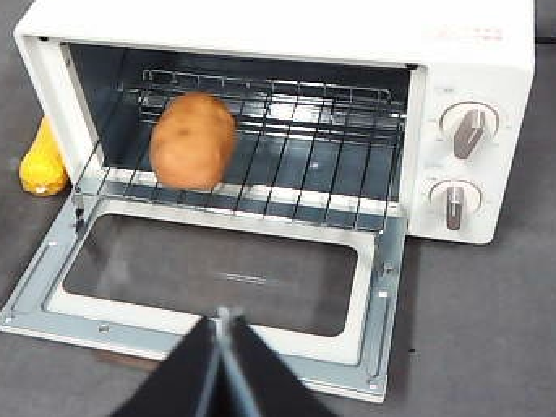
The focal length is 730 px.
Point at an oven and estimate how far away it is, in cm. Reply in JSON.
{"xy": [378, 119], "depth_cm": 66.4}
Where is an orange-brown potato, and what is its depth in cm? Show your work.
Position in the image: (193, 132)
Endpoints: (192, 93), (192, 189)
Size in pixels = 189 - 93 = 96 px
True size: about 7.5 cm
Depth = focal length * true size / size in pixels = 730 * 7.5 / 96 = 57.0 cm
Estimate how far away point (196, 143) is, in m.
0.534
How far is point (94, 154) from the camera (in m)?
0.621
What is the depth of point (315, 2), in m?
0.513
